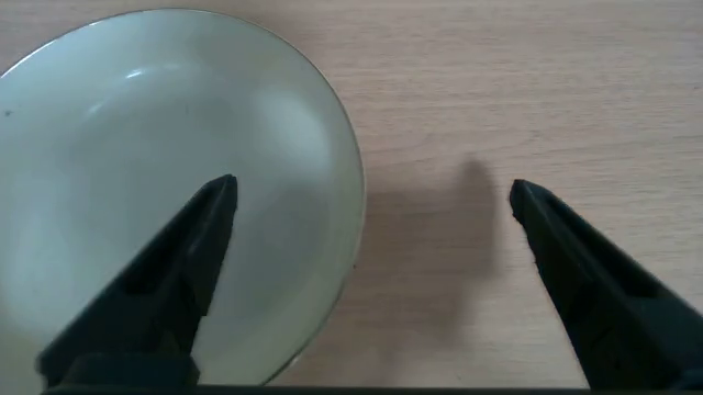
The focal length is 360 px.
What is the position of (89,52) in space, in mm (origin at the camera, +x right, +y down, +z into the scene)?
(-116, -64, 159)

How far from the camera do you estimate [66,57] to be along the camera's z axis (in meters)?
0.159

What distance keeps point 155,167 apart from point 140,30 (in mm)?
60

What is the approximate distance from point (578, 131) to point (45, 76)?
0.236m

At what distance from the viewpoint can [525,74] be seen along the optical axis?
6.46 inches

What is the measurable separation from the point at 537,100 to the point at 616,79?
0.038 m

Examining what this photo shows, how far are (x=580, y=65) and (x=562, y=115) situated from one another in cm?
2.7

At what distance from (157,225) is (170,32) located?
3.37 inches

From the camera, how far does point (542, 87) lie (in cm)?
16.3

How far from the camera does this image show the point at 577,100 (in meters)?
0.161

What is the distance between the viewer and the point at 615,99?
16.1 centimetres

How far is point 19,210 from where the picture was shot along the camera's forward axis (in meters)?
0.156

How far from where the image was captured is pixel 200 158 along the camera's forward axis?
16.9 centimetres

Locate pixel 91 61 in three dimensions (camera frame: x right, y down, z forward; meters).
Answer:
(-0.115, -0.060, 0.159)

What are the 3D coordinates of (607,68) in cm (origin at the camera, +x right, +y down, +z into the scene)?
(11.7, -5.8, 16.4)

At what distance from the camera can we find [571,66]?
0.539 ft

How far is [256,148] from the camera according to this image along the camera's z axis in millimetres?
164

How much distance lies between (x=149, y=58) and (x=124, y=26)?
1.6 cm
